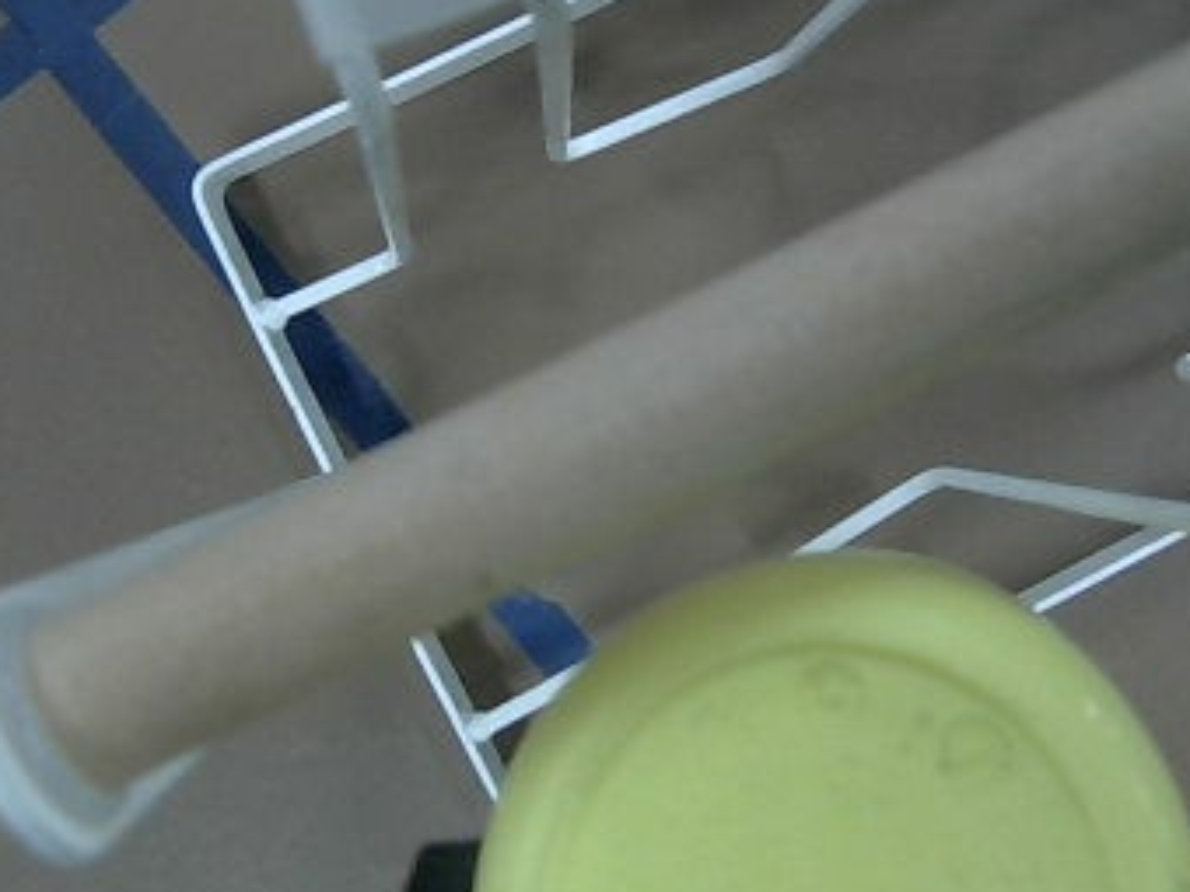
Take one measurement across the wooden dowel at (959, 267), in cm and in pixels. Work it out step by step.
True size ≈ 1.2 cm
Edge pixels: (917, 184), (994, 337)
Size in the image = sqrt((994 - 917)^2 + (337 - 184)^2) = 171 px
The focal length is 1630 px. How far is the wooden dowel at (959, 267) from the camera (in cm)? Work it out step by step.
Distance = focal length * true size / size in the image = 1630 * 1.2 / 171 = 11.4 cm
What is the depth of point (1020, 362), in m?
0.284
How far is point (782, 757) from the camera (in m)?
0.133
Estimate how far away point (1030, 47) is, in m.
0.285
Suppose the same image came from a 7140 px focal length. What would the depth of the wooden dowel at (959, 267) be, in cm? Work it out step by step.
Distance = focal length * true size / size in the image = 7140 * 1.2 / 171 = 50.1 cm
